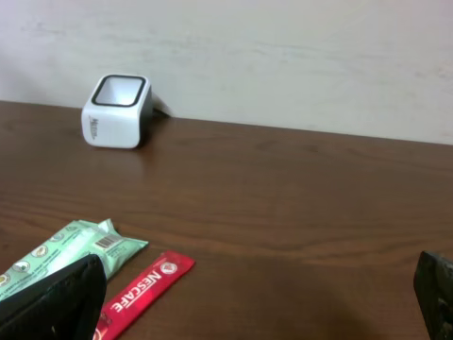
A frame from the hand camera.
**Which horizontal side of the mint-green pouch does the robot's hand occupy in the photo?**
Right.

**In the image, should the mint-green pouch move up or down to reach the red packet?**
Down.

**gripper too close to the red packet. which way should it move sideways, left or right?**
Right.

